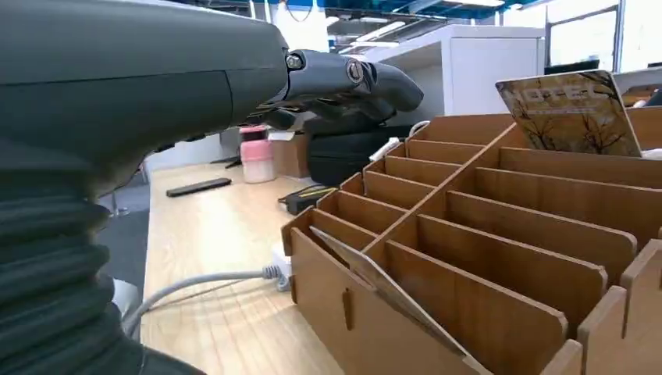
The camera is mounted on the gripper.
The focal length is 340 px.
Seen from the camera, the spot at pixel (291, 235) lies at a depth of 10.4 inches.
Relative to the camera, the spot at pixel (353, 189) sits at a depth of 11.4 inches.
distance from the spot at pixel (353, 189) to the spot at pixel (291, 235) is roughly 2.6 inches
